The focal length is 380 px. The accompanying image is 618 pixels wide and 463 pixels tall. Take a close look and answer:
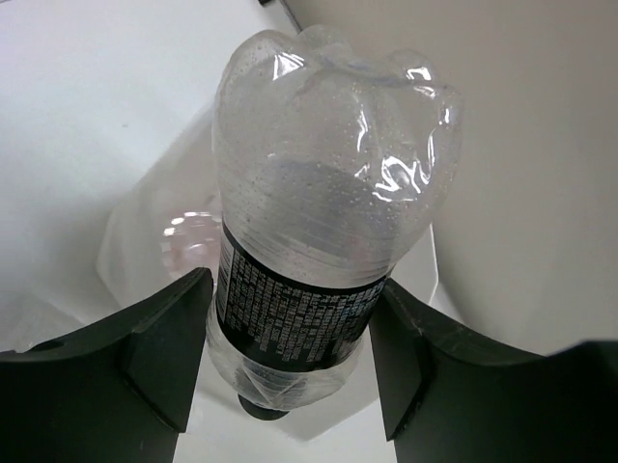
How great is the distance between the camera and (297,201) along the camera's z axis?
0.101 metres

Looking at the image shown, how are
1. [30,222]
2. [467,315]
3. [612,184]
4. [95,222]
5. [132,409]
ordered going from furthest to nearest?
[467,315] → [612,184] → [95,222] → [30,222] → [132,409]

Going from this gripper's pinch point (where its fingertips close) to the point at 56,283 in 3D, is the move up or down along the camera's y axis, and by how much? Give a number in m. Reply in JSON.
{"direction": "down", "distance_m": 0.031}

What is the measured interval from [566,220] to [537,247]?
3.05 inches

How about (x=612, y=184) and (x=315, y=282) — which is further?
(x=612, y=184)

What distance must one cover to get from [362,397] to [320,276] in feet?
0.556

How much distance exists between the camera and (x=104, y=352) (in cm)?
7.1

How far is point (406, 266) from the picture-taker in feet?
0.991

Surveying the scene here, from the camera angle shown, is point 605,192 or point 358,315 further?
point 605,192

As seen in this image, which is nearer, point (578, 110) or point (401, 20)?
point (578, 110)

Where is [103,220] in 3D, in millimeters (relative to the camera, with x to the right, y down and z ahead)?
(-215, -16, 409)

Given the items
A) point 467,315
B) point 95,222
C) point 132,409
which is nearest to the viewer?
point 132,409

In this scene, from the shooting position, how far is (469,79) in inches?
20.35

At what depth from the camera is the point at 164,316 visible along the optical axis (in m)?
0.100

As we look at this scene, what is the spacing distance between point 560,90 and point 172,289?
0.536 metres

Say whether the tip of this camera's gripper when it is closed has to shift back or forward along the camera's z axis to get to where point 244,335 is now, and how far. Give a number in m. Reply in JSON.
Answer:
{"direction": "back", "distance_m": 0.029}

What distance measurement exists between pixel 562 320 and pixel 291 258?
80.8 centimetres

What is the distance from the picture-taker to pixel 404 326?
0.303 ft

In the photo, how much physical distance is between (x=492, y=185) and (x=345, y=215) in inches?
23.37

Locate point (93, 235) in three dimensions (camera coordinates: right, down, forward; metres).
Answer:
(-0.222, 0.001, 0.401)

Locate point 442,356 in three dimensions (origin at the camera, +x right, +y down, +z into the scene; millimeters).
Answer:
(25, 22, 68)

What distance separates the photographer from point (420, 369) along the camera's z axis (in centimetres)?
7.9

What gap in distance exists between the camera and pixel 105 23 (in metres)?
0.426

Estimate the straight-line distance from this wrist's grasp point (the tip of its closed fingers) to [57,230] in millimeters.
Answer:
337

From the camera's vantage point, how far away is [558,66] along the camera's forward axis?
447mm

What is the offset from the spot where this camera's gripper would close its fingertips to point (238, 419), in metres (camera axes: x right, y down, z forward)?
(-0.077, 0.220, 0.336)

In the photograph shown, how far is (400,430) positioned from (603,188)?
0.578 m
